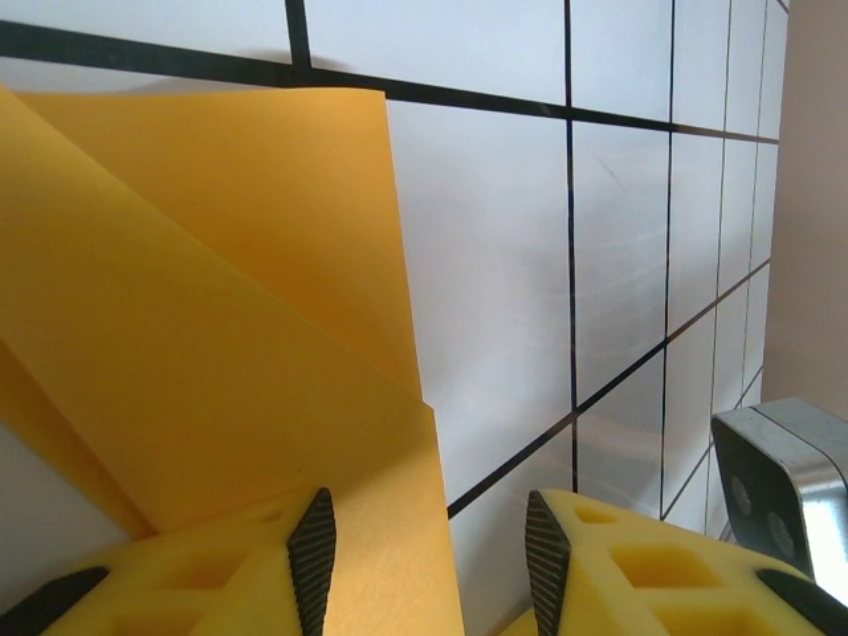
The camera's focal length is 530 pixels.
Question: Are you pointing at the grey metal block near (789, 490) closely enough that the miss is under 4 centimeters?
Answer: No.

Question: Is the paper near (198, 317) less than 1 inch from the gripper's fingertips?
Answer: No.

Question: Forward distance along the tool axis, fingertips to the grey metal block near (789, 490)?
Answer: The grey metal block near (789, 490): 2 centimeters.

